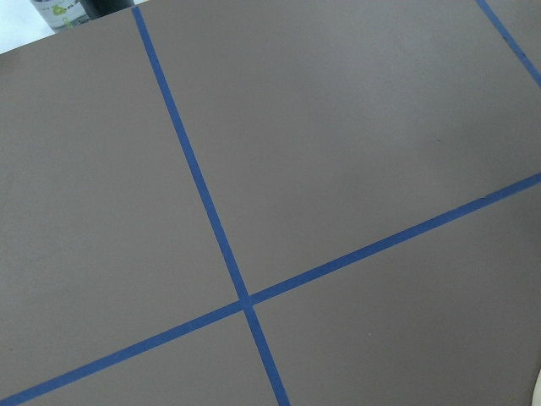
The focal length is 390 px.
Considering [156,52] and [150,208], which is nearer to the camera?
[150,208]

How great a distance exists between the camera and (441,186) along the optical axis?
41.1 centimetres

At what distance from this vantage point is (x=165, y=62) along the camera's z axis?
47.2cm

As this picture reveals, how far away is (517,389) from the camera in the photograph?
13.77 inches

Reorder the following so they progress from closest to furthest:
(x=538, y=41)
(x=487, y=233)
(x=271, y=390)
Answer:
(x=271, y=390) < (x=487, y=233) < (x=538, y=41)

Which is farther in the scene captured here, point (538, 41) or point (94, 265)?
point (538, 41)

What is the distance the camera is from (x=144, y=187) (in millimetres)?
424

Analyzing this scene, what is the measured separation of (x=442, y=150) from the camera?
0.42 metres

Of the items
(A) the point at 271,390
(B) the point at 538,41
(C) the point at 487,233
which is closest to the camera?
(A) the point at 271,390

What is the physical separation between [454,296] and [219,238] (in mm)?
236

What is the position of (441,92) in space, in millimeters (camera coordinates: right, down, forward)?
(193, -127, 444)

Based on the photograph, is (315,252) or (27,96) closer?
(315,252)

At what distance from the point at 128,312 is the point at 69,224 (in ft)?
0.38

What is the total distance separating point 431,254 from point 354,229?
0.257 ft

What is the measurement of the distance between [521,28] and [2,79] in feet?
2.06

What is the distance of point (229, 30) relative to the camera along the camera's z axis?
482 millimetres

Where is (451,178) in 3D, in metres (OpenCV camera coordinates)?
(0.190, -0.029, 0.413)

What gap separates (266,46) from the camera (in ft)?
1.55

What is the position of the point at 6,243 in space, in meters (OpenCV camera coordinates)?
(-0.277, 0.040, 0.410)

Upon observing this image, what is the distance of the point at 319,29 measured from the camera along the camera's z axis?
18.80 inches

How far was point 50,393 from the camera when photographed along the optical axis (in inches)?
14.35

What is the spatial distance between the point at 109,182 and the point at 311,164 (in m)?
0.22

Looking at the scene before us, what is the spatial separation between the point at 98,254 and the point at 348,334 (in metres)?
0.26
